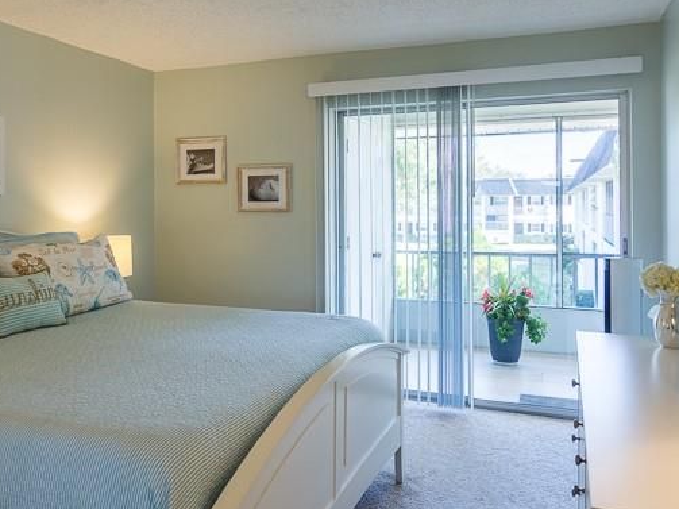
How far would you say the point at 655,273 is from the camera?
2.47m

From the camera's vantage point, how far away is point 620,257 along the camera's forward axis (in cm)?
383

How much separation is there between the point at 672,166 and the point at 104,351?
2934mm

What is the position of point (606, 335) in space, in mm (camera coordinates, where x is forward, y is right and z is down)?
(2912, 1103, 326)

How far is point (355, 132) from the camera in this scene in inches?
174

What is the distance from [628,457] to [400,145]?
120 inches

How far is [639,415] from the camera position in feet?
6.01

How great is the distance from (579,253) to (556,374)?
122 centimetres

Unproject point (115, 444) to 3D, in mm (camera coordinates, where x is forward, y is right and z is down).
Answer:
(1509, -548, 457)

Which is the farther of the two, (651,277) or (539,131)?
(539,131)

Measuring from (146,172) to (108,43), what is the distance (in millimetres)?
1123

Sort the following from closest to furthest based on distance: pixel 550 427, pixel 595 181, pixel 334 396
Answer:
pixel 334 396 → pixel 550 427 → pixel 595 181

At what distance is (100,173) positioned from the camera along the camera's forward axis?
4.18 metres

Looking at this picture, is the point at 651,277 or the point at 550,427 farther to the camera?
the point at 550,427

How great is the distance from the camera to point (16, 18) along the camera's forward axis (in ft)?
10.7

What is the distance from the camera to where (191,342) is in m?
2.55

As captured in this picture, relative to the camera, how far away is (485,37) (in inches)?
161

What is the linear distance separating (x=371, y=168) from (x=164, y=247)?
1.75 metres

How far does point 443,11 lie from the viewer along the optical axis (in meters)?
3.50

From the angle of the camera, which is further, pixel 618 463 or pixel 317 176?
pixel 317 176

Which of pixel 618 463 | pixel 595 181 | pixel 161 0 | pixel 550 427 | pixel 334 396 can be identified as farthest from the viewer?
pixel 595 181

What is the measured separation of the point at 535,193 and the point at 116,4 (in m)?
4.28

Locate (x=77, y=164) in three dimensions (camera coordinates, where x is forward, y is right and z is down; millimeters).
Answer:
(3955, -1748, -601)
